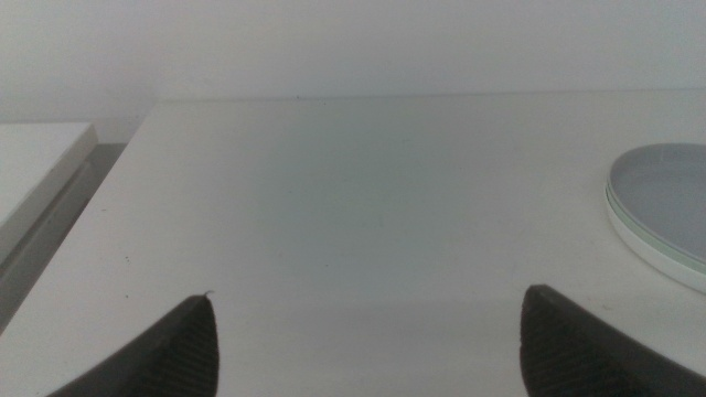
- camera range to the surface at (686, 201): 43 cm
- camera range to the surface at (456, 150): 51 cm
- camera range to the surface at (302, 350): 30 cm
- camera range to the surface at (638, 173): 46 cm
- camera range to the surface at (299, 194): 44 cm
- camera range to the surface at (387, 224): 41 cm
